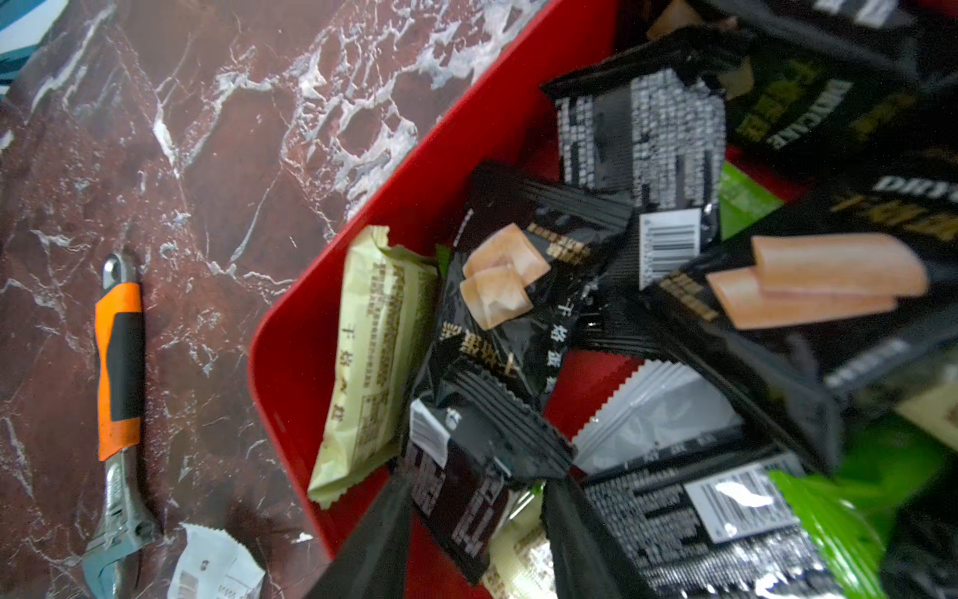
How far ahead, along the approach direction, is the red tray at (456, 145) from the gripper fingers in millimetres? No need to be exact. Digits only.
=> 44
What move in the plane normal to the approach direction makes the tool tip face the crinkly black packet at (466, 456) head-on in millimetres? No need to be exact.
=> 3 left / 9 up
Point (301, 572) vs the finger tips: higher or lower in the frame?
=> lower
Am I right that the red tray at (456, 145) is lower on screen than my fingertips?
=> no
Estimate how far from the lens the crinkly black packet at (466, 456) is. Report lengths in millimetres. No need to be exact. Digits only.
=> 94
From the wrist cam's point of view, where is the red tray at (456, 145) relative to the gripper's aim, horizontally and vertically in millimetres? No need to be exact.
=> 6 left / 81 up
